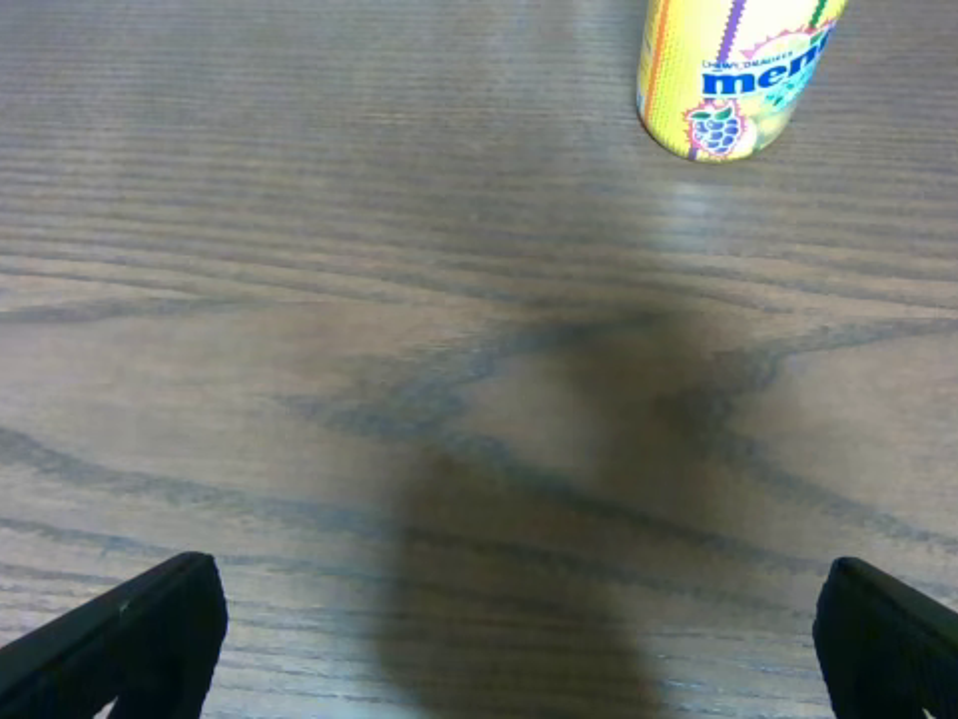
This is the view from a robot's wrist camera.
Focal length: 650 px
How far are you from the yellow can located at column 733, row 50? Measure from the fingertips. (in cm) Just the number.
16.6
